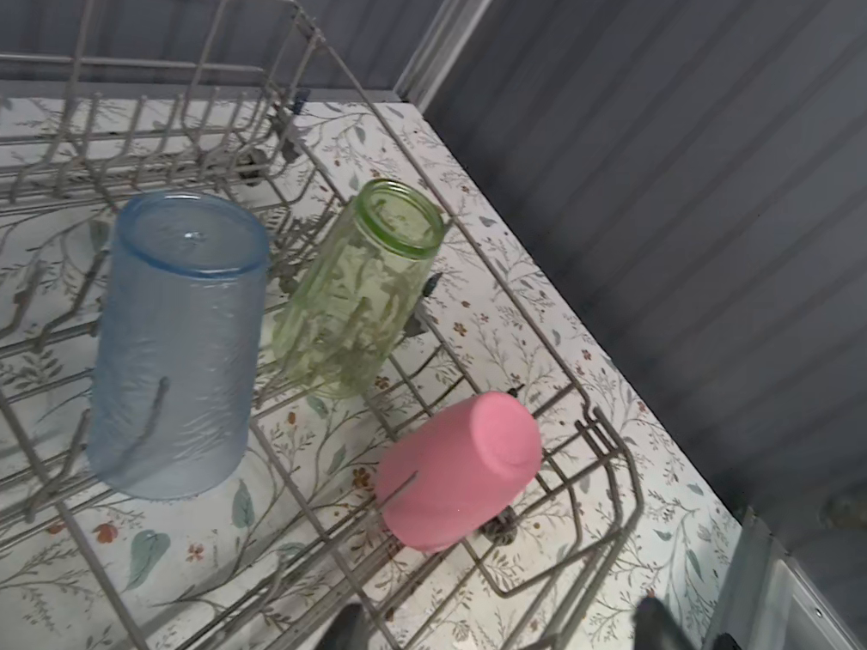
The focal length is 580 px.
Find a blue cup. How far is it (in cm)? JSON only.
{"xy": [181, 321], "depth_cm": 26.2}
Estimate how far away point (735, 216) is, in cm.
68.5
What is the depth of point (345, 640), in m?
0.08
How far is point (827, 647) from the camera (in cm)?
68.0
